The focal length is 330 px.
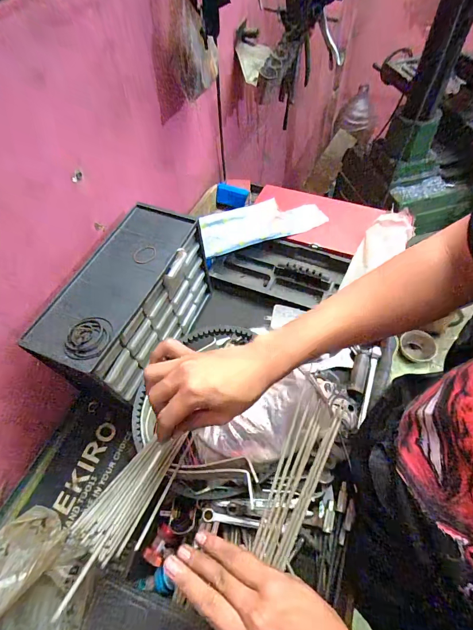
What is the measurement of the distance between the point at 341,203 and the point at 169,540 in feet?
2.518

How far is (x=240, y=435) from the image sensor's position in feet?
1.572

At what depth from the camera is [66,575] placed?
0.428 meters

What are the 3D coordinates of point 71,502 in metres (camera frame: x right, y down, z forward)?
(-0.253, 0.289, 0.501)

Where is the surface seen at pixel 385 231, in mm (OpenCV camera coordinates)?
(312, -175, 685)

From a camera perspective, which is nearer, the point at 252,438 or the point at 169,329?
the point at 252,438

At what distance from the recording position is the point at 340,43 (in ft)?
4.508

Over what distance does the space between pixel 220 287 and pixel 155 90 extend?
379 millimetres

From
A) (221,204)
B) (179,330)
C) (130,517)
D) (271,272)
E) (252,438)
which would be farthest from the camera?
(221,204)

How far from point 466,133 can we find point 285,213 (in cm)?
78.1

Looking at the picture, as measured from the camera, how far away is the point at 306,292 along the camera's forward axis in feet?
2.280

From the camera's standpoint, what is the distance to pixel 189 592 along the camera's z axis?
0.946 feet

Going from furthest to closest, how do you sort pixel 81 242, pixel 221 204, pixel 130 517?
1. pixel 221 204
2. pixel 81 242
3. pixel 130 517

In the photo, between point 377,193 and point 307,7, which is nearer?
point 307,7

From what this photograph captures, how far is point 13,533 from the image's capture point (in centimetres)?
42.9

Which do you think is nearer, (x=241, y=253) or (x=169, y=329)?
(x=169, y=329)

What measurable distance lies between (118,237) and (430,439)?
49.7cm

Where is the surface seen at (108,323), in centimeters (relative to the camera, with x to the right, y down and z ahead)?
(-17.4, 1.2, 44.4)

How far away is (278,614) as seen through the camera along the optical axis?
0.866 ft

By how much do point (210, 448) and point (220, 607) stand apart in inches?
7.87

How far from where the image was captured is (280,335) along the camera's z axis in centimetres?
37.1

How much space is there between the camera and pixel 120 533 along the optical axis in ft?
1.209

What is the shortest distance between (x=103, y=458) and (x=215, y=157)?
0.731m
